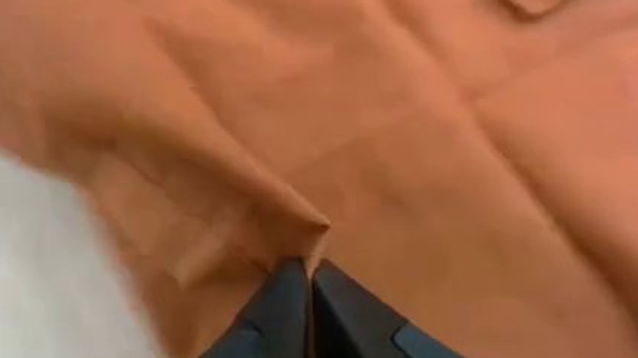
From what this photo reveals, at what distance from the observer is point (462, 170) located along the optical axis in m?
0.140

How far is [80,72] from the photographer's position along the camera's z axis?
0.127m

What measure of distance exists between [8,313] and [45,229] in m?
0.027

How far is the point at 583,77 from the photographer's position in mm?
153

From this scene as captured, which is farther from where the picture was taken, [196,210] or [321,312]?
[196,210]

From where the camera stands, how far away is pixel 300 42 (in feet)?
0.505

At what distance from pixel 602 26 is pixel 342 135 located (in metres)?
0.088

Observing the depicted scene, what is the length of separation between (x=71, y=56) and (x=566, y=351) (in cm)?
15.5

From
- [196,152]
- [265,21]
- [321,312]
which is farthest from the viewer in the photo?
[265,21]

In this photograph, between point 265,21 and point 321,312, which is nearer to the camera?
point 321,312

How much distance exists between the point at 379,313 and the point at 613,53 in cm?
12.5

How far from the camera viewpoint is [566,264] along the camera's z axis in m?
0.135

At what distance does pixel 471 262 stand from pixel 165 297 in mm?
82

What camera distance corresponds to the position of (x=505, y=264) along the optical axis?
0.442 ft

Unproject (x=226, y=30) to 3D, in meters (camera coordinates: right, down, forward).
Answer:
(-0.030, -0.047, 0.153)

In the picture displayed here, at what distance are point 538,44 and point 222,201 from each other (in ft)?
0.352

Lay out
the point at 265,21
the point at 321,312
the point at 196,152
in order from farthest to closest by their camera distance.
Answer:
the point at 265,21 → the point at 196,152 → the point at 321,312

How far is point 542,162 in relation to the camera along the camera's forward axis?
143mm

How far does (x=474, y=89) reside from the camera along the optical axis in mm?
150

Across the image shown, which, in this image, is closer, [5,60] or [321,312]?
[321,312]

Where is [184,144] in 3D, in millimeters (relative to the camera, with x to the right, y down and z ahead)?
(-35, -9, 122)

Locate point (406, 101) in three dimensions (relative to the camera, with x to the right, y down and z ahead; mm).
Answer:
(25, -23, 147)

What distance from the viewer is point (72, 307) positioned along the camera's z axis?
13.2 centimetres
